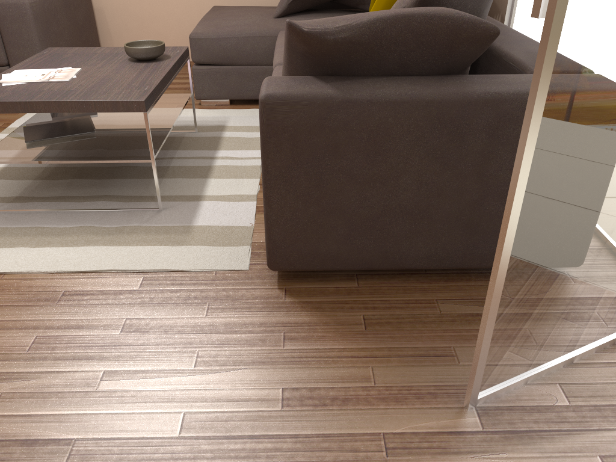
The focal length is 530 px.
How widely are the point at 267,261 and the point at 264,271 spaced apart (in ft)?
0.43

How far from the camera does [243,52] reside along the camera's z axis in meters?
3.85

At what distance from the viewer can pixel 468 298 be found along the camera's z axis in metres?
2.03

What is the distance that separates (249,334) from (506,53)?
1.56 meters

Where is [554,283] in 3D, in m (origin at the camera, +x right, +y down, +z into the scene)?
(0.68, 0.14, 1.48)

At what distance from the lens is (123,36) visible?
5.19 metres

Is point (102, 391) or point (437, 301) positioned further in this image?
point (437, 301)

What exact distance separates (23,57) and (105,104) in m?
2.05

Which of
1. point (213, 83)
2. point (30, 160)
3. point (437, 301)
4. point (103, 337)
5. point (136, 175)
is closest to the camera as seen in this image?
point (103, 337)

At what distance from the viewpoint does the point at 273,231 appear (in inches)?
77.8

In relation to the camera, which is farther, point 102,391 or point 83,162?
point 83,162

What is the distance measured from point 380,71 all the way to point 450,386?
1.09 metres

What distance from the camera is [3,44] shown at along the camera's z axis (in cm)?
386

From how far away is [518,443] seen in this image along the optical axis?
4.83 feet

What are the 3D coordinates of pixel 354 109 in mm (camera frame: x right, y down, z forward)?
(153, -397, 1748)

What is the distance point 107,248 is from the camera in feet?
7.62

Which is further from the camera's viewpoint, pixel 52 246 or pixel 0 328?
pixel 52 246

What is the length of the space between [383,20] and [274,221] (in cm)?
78

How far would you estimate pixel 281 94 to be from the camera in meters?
1.74

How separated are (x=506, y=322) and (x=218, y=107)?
3100 millimetres

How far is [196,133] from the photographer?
3549 millimetres

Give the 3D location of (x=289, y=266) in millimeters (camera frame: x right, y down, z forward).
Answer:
(-71, 138, 2060)

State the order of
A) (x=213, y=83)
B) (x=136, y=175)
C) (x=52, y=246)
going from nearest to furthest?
(x=52, y=246) < (x=136, y=175) < (x=213, y=83)
